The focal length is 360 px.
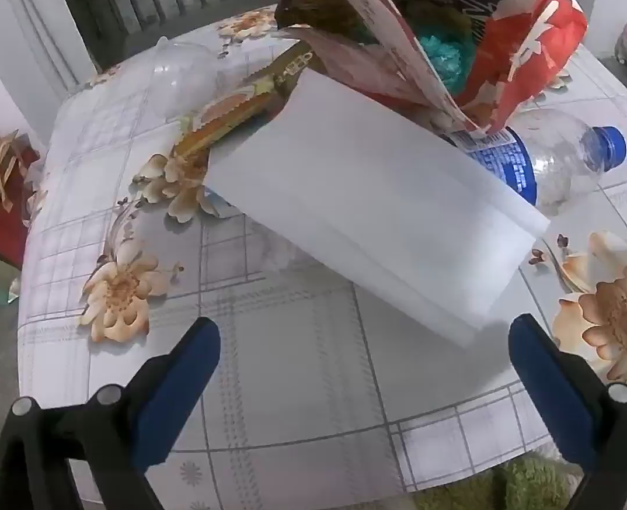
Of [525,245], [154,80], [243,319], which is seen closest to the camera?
[525,245]

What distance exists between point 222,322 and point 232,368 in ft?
0.102

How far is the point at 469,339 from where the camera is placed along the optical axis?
156mm

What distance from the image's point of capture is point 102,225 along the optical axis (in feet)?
0.937

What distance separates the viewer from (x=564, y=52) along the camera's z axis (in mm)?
116

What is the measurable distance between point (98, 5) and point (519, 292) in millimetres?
2741

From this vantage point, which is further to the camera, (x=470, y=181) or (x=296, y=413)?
(x=296, y=413)

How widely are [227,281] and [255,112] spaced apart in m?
0.121

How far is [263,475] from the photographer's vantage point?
164 millimetres

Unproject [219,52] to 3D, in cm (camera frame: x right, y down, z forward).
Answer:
(-13.0, -25.6, 40.0)

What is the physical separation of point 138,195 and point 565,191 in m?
0.336

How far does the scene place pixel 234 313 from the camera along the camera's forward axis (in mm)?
216

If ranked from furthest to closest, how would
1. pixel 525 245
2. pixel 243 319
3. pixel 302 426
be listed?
1. pixel 243 319
2. pixel 302 426
3. pixel 525 245

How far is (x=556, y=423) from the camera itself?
6.7cm

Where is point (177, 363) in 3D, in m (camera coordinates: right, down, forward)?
(-0.037, 0.030, 0.090)

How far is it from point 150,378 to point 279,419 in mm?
113

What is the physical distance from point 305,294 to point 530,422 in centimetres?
14.7

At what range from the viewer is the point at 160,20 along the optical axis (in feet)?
6.282

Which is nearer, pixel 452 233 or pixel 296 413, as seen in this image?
pixel 452 233

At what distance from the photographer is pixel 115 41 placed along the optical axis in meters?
1.869

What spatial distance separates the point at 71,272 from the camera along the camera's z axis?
26.5cm

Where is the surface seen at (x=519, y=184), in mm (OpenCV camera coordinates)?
(103, -34, 158)

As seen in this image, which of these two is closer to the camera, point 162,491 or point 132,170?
point 162,491
